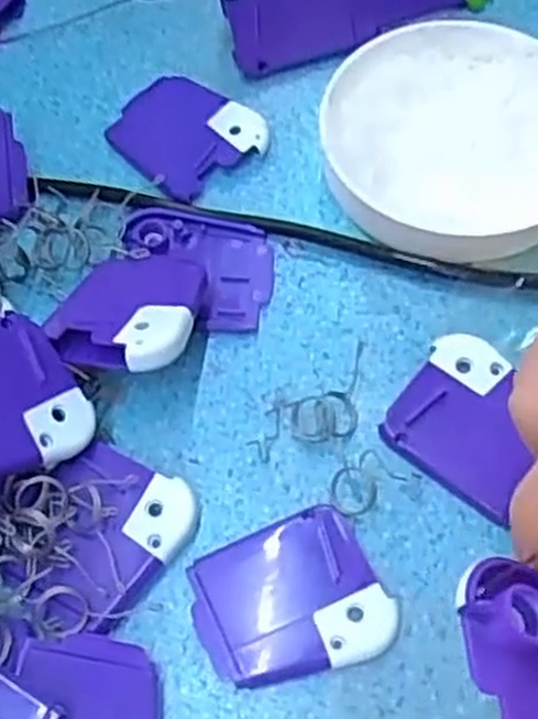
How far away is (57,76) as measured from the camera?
0.389m

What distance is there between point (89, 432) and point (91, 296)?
2.12 inches

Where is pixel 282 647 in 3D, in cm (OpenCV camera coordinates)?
(0.4, 9.3, 26.8)

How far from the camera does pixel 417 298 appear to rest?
328mm

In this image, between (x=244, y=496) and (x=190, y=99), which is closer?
(x=244, y=496)

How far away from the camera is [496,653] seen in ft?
0.589

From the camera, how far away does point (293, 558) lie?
0.929ft

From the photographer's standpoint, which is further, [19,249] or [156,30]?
[156,30]

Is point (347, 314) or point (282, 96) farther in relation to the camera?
point (282, 96)

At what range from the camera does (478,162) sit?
1.091ft

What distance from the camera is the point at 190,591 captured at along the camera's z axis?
282mm

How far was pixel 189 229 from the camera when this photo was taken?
0.344 m

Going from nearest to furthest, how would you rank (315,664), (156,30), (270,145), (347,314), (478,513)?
(315,664), (478,513), (347,314), (270,145), (156,30)

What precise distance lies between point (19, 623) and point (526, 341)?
0.206m

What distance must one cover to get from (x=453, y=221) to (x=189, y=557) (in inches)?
6.02

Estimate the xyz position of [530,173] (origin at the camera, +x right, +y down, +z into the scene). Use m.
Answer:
(0.099, -0.070, 0.330)

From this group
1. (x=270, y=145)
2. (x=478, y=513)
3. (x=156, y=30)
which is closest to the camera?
(x=478, y=513)

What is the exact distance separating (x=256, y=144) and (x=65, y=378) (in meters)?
0.136

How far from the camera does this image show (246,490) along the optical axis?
0.300 metres

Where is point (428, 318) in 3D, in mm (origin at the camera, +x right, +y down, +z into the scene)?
(60, -15, 324)

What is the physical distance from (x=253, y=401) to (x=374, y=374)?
46 millimetres

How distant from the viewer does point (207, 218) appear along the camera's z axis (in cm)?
34.7

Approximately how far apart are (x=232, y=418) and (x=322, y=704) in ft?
0.344
